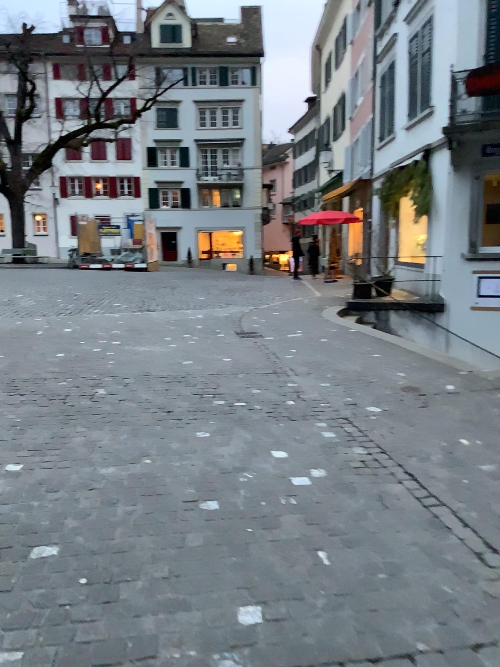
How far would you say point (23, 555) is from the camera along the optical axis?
7.38 ft

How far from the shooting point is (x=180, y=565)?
2.19 m

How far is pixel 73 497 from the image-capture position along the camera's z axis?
2.77 metres

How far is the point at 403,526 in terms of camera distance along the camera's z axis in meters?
2.56

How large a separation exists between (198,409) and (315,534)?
2.01m

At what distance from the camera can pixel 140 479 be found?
9.85 ft

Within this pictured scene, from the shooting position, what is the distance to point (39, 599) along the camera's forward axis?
77.7 inches

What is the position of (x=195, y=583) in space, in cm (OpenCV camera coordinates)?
(-20, 97, 208)

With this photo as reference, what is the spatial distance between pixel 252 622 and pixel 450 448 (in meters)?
2.09

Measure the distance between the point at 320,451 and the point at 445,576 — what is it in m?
1.37

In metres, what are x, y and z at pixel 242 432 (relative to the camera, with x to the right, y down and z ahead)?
(-0.05, 0.74, 3.82)

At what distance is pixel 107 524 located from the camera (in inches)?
98.8

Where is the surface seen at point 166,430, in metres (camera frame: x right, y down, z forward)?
(-0.57, 0.72, 3.84)

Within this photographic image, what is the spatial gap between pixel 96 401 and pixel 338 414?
6.33ft

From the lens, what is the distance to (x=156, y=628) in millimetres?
1842

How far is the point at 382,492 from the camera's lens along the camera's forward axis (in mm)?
2906

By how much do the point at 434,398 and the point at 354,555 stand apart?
258 centimetres
